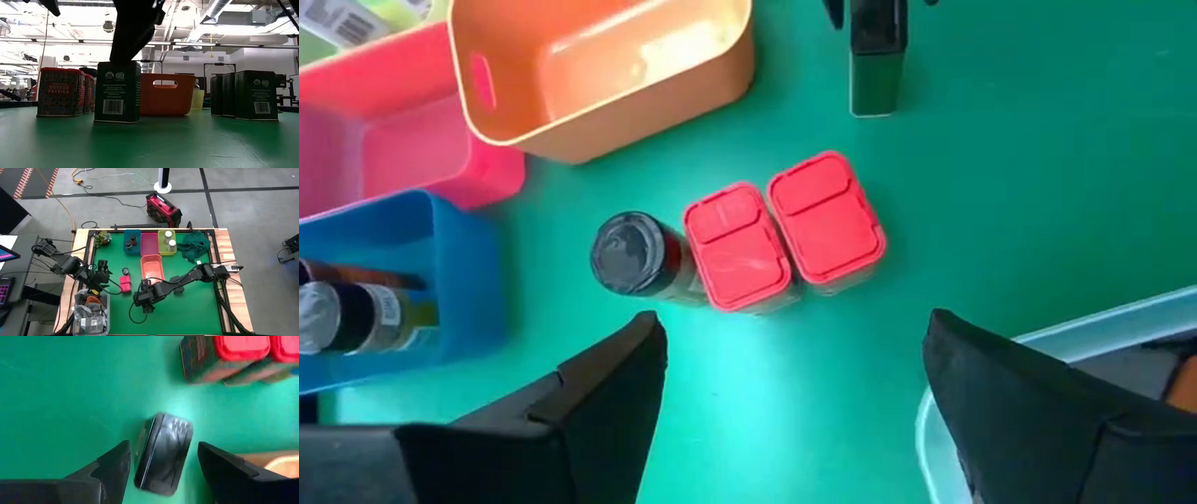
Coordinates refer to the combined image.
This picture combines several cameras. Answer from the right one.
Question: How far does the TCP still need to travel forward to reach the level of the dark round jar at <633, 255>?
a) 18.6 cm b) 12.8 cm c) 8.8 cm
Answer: b)

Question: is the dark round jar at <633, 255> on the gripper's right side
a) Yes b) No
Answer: b)

